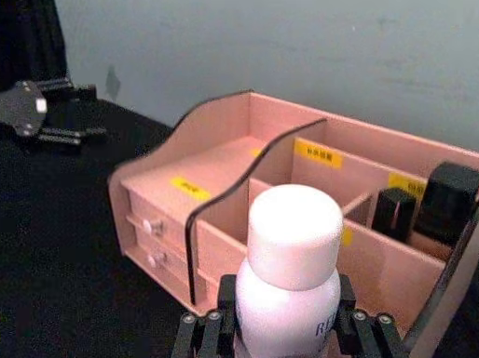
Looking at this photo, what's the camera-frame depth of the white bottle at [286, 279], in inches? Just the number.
4.9
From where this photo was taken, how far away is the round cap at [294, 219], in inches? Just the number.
4.8
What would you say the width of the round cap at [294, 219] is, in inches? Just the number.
1.2
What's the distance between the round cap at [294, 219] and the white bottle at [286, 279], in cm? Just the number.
2.1
